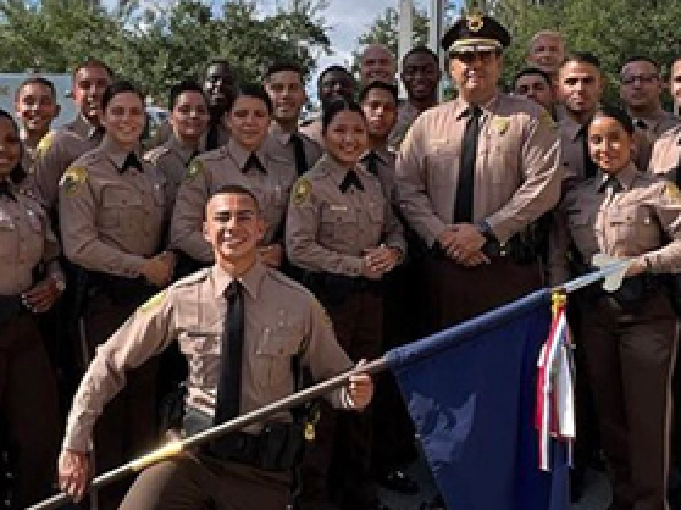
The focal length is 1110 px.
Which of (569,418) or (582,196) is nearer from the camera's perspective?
(569,418)

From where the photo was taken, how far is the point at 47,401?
4202 mm

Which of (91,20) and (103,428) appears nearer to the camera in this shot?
(103,428)

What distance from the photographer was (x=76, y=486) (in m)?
3.46

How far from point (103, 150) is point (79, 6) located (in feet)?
100

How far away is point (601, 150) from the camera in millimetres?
4578

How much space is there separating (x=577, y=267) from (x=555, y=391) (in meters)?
1.45

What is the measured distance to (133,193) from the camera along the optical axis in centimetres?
451

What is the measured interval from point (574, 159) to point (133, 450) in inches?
94.1

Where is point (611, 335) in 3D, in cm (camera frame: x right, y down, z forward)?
(106, 32, 456)

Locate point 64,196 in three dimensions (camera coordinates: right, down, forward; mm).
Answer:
(-1116, -237, 4403)

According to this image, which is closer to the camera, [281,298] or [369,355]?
[281,298]

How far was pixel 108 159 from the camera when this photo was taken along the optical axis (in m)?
4.53

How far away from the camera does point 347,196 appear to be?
4735 millimetres

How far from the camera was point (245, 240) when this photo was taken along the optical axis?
3.65m

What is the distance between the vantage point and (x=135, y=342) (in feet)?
12.0

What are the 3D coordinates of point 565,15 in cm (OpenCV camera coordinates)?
(635, -686, 3269)

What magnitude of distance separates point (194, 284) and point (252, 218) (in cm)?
30

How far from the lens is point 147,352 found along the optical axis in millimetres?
3697

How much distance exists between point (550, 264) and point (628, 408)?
2.70 feet

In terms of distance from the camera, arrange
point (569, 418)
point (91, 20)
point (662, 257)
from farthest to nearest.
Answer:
point (91, 20), point (662, 257), point (569, 418)

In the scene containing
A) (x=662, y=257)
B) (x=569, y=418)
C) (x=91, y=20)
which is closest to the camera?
(x=569, y=418)

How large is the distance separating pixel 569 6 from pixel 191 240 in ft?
99.4
